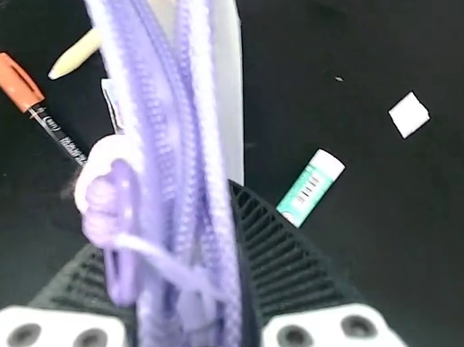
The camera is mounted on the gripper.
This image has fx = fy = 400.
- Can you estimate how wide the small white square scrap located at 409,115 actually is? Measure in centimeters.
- 2.4 centimeters
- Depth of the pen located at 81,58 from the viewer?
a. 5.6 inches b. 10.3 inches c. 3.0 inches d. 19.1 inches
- b
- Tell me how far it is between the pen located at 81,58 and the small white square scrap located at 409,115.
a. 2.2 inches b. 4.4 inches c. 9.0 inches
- c
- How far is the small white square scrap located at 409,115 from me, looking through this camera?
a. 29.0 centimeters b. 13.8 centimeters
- a
